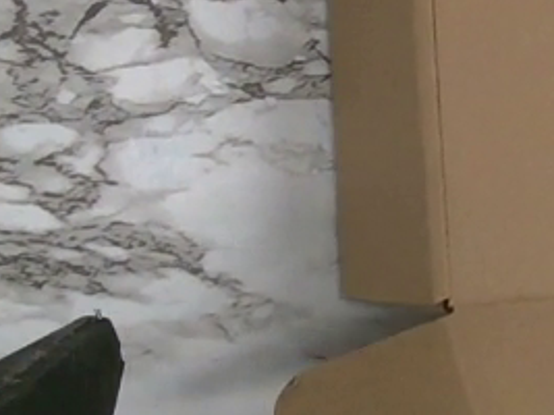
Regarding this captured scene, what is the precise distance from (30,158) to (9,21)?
40 mm

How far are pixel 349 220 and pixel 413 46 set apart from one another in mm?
69

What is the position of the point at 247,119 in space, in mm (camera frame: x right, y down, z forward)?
(-8, -28, 297)

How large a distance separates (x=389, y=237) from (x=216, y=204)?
0.189ft

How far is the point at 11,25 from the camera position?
0.905 ft

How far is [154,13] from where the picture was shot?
0.948 feet

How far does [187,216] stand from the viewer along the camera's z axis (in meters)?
0.290

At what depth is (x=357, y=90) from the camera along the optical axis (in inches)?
11.29

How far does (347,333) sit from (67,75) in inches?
4.74

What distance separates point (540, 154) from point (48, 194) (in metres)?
0.145

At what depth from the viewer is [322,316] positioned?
302 mm

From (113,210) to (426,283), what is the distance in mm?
98

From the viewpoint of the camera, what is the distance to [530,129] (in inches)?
10.15

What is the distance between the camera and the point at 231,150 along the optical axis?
29.5cm

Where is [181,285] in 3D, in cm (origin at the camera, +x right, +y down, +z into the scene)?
(-2.8, 2.4, 28.8)

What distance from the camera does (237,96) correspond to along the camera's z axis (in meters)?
0.296

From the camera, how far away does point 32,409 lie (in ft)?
0.397

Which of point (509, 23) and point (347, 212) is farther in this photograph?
point (347, 212)

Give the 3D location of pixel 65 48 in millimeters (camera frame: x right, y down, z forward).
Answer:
(-61, -47, 280)
